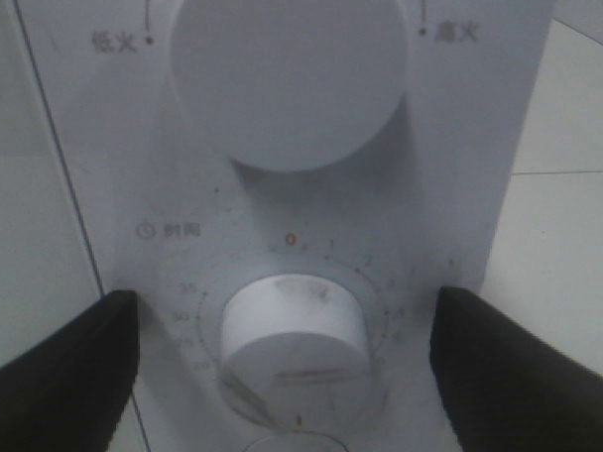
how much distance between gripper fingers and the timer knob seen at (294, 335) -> The timer knob seen at (294, 335) lies roughly 0.8 centimeters from the fingertips.
